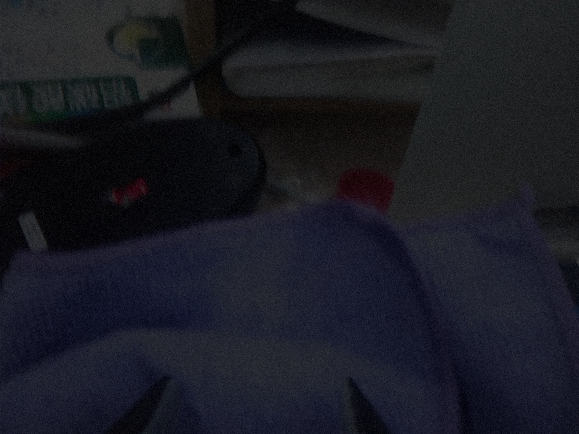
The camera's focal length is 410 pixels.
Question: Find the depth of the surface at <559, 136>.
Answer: 17.5 centimeters.

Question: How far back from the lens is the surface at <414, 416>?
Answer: 10.6 centimeters.

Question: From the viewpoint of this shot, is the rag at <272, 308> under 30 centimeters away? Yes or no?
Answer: Yes.

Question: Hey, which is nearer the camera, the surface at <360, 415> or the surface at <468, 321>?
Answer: The surface at <360, 415>.

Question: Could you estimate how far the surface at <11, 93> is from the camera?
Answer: 16.2 centimeters.

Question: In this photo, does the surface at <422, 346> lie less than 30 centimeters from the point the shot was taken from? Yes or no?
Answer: Yes.

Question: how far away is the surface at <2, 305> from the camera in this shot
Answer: 11.2 centimeters.

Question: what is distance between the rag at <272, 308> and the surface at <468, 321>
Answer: 5.7 centimeters.

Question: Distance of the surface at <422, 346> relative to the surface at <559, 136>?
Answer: 12.0 centimeters.

